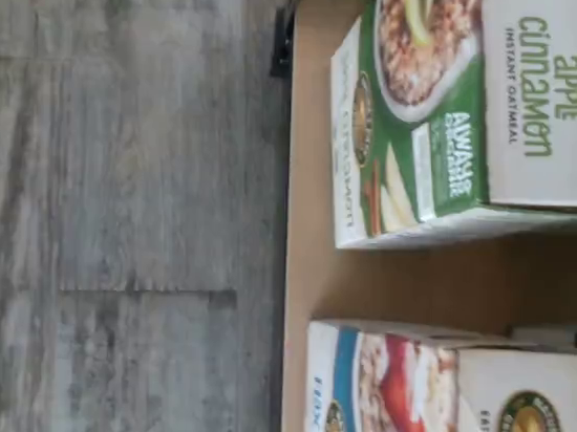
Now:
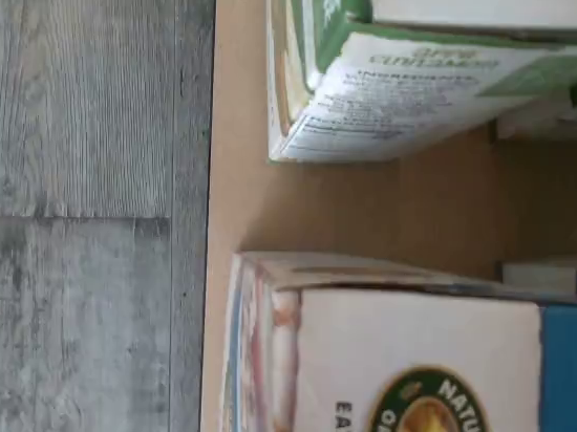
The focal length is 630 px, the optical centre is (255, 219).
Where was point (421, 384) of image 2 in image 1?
[524, 400]
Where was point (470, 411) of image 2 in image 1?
[550, 414]
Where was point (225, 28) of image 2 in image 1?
[298, 149]
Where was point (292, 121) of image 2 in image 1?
[386, 231]
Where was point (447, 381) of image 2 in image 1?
[537, 398]
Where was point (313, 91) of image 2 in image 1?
[422, 222]
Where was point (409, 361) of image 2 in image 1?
[518, 387]
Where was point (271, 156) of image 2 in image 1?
[338, 246]
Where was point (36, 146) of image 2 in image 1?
[128, 232]
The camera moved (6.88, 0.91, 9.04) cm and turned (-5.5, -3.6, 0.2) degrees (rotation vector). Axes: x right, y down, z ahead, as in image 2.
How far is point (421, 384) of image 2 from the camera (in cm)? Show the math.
Match in image 1: (524, 400)
Lens distortion: small
With the camera's turn undone = (524, 400) rotated by (5.5, 3.6, -0.2) degrees = (566, 339)
Shift in x = 566 - 421 = 145 px
Pixels from centre = 566 - 255 = 311 px
Depth = (focal length × move right - pixels from centre × move ahead) / shift = (630 × 6.88 - 311 × 9.04) / 145 = (4334.4 - 2811.44) / 145 = 1522.96 / 145 = 10.5 cm
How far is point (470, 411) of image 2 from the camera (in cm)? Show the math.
Match in image 1: (550, 414)
Lens distortion: small
With the camera's turn undone = (550, 414) rotated by (5.5, 3.6, -0.2) degrees = (592, 353)
Shift in x = 592 - 470 = 122 px
Pixels from centre = 592 - 255 = 337 px
Depth = (focal length × move right - pixels from centre × move ahead) / shift = (630 × 6.88 - 337 × 9.04) / 122 = (4334.4 - 3046.48) / 122 = 1287.92 / 122 = 10.6 cm
